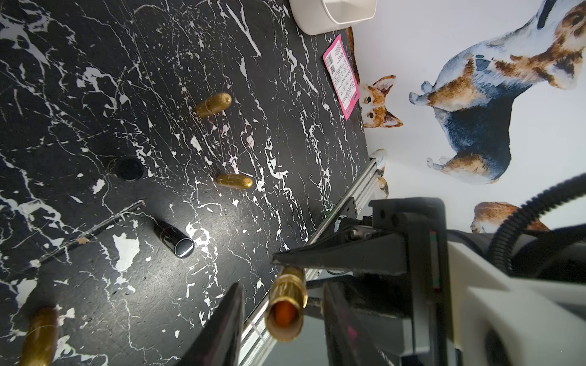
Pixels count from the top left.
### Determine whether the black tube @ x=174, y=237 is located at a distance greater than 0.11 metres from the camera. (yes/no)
yes

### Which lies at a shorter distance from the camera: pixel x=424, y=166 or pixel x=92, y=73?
pixel x=92, y=73

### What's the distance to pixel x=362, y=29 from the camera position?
0.566 metres

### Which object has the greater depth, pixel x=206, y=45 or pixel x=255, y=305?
pixel x=255, y=305

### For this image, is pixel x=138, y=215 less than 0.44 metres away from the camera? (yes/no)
yes

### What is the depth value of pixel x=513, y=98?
0.450 metres

